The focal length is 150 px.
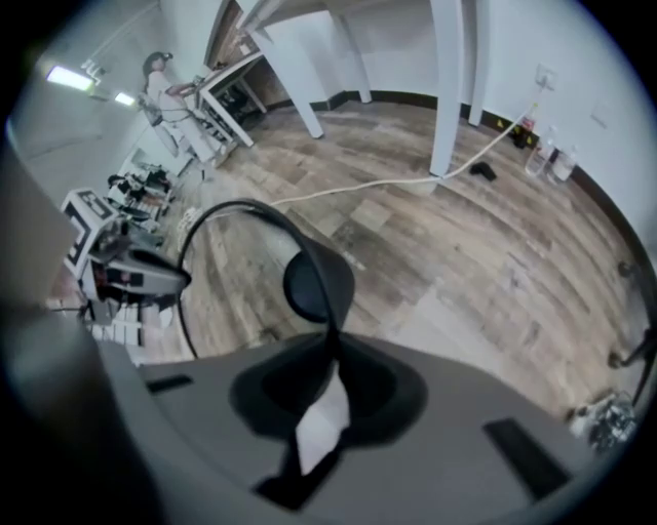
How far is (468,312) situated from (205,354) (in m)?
1.066

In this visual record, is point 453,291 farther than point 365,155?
No

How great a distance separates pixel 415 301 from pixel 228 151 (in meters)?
2.597

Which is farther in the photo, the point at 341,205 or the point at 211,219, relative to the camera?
the point at 211,219

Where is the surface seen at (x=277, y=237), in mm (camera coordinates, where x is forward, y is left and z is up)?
(625, 221, 90)

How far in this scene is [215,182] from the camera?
133.6 cm

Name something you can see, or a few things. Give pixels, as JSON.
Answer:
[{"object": "wastebasket", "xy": [314, 285]}]

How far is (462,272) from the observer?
1.112ft

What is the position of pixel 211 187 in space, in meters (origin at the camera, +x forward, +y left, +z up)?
(1.316, 1.256, 0.761)

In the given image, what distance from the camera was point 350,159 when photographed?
638mm

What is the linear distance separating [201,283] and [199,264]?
0.567 feet

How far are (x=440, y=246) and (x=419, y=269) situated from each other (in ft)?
0.311

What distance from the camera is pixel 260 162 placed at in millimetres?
1005

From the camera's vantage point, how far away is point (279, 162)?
87.6 cm

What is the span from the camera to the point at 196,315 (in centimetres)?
69.0

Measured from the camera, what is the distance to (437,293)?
0.349 meters

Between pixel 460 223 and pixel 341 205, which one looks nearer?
pixel 460 223

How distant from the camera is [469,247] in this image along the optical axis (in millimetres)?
349
